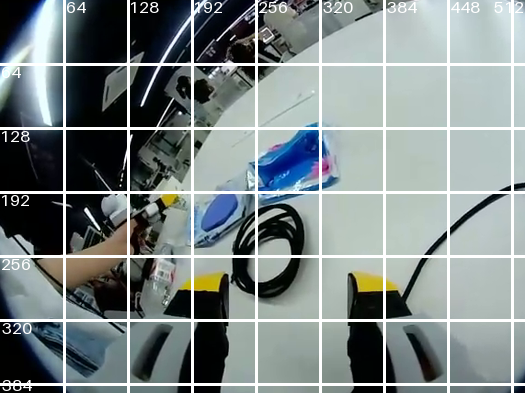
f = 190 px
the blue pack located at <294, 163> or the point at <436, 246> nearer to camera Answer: the point at <436, 246>
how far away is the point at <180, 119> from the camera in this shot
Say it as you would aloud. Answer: four thousand six hundred six millimetres
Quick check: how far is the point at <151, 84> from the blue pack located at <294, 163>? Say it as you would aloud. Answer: five thousand three hundred seventy-two millimetres
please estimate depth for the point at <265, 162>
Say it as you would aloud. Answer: two hundred eighty-three millimetres
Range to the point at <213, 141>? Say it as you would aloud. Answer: eight hundred forty-two millimetres
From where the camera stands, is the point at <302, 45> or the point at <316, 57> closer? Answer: the point at <316, 57>
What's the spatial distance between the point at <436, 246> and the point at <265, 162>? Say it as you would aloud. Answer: two hundred forty-one millimetres
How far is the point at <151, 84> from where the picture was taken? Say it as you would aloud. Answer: three thousand seven hundred sixty-seven millimetres
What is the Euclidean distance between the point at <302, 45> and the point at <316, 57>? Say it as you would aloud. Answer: one thousand eight millimetres
